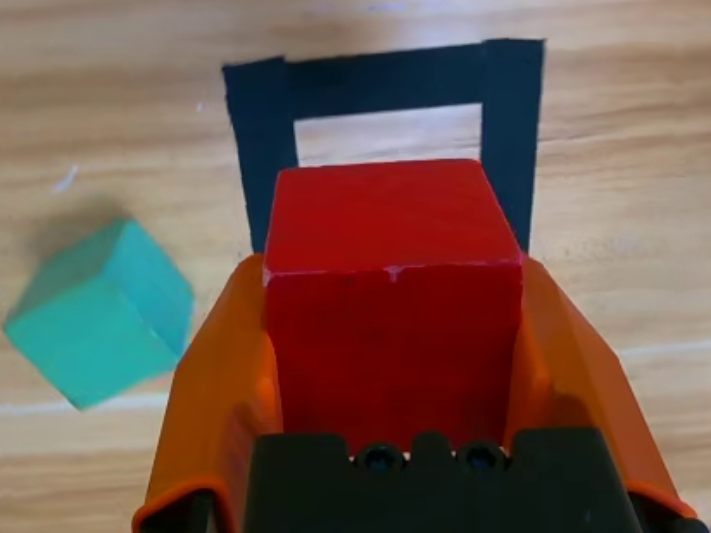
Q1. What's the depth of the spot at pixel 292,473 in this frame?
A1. About 7.7 centimetres.

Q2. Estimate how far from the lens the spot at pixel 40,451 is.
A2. About 28.7 centimetres.

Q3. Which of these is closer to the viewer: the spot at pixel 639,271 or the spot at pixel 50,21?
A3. The spot at pixel 50,21.

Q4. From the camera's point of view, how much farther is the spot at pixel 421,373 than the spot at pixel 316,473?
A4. About 3.9 centimetres.

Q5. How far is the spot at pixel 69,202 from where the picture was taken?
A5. About 23.0 centimetres.

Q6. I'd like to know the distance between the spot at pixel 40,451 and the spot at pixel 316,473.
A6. About 25.3 centimetres.

